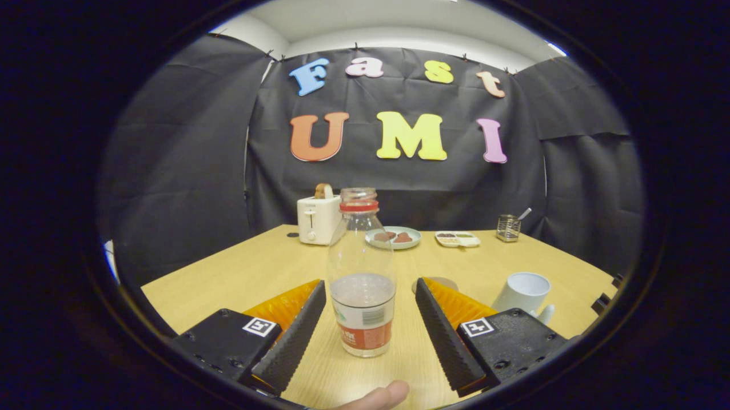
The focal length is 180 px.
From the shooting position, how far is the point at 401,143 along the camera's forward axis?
85.7 cm

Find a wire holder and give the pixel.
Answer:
(507,228)

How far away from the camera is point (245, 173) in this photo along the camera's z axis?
0.888 m

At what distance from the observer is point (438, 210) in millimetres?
848

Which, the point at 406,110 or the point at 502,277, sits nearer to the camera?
the point at 502,277

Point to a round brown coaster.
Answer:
(442, 281)

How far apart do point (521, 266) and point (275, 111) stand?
138.0 cm

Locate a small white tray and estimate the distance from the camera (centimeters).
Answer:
(457, 238), 61.3 centimeters

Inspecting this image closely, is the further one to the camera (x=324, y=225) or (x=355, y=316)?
(x=324, y=225)

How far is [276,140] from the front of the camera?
34.71 inches

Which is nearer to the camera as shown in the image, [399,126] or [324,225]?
[324,225]

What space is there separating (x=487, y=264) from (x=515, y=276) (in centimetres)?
27.8

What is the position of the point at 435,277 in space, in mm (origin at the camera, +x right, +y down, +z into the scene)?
(157, 184, 358)

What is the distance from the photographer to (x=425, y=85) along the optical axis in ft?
2.670

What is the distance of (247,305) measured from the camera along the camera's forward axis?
8.26 inches

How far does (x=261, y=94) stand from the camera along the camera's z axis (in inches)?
32.60

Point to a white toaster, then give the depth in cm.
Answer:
(316, 219), 57.7 cm

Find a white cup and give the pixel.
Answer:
(522, 292)

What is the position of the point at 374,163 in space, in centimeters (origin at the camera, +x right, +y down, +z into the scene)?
(4.6, -23.1, 87.6)

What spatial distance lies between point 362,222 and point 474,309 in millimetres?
110

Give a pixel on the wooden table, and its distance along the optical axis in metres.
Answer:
[239, 273], 0.317 metres

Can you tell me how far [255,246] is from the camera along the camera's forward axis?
531 millimetres

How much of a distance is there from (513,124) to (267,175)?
149.8 centimetres
